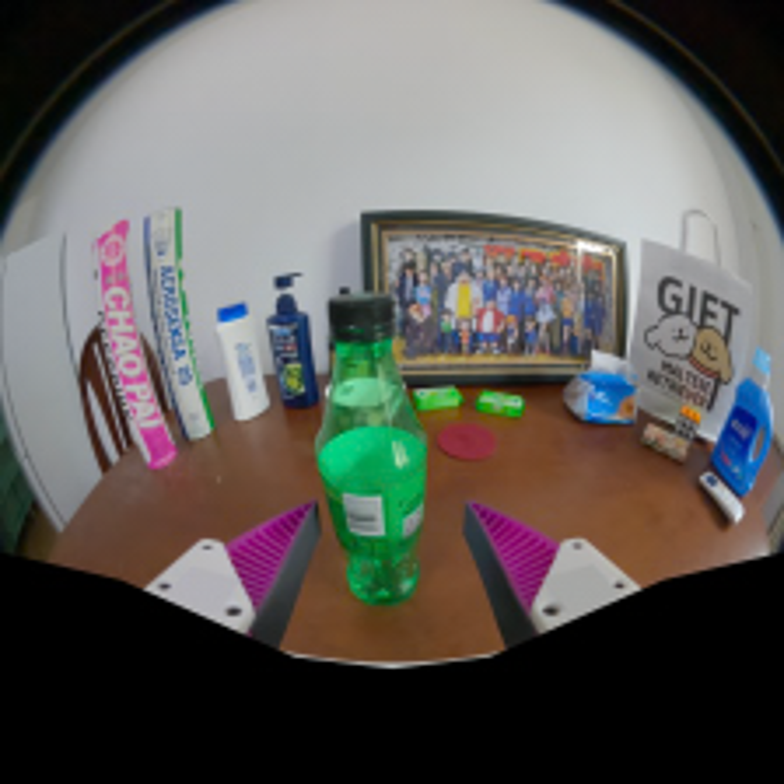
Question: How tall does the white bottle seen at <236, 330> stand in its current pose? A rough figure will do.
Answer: About 192 mm

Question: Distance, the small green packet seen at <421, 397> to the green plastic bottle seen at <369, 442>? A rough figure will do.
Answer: About 399 mm

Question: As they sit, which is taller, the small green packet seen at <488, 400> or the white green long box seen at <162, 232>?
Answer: The white green long box

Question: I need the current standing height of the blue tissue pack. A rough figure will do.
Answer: About 81 mm

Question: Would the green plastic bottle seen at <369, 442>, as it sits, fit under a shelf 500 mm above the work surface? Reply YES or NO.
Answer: YES

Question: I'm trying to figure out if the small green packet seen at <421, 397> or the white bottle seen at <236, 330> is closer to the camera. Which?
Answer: The white bottle

